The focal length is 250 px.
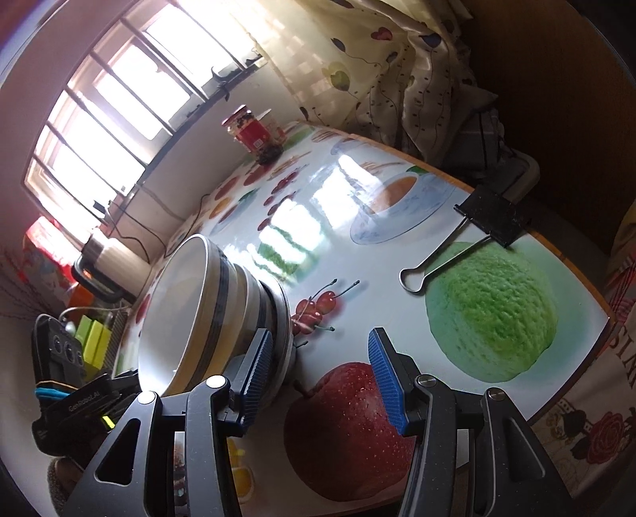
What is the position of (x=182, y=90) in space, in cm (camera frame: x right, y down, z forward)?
(-43.8, -58.1, 54.3)

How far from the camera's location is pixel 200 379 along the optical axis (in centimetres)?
9.5

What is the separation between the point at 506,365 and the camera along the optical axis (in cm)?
8.4

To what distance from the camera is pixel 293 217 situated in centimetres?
27.7

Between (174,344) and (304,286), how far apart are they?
117mm

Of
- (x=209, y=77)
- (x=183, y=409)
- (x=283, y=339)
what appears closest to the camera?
(x=183, y=409)

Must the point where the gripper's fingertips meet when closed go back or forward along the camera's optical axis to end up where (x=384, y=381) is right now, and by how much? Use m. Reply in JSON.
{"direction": "back", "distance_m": 0.041}

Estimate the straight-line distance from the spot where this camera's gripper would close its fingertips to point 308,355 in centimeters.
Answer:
3.9

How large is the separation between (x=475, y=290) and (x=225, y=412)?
13.3 centimetres

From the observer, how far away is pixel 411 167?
0.204 m

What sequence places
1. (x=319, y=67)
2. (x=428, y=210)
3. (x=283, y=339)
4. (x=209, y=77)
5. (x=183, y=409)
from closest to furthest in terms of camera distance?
(x=183, y=409)
(x=283, y=339)
(x=428, y=210)
(x=319, y=67)
(x=209, y=77)

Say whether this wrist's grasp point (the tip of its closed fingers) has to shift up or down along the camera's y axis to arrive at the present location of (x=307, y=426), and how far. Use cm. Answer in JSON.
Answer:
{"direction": "down", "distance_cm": 5.9}

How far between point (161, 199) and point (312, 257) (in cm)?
69.8

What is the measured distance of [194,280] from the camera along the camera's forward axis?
167mm

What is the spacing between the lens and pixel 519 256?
0.106 meters

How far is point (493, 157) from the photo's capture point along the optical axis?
442 mm

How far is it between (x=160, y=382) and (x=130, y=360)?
0.424m

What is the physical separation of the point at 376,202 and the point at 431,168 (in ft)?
0.204

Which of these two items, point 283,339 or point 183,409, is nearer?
point 183,409

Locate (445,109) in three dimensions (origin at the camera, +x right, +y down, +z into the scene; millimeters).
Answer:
(267, -334, 377)

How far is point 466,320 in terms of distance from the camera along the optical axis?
110 mm

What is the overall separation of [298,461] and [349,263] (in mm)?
145

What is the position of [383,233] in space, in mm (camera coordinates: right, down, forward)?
(51, -28, 182)

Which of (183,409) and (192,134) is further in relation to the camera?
(192,134)

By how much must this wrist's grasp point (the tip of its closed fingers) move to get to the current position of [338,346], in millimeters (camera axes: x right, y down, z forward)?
(12, 13, 22)

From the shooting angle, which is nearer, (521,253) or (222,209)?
(521,253)

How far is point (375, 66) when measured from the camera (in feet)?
1.264
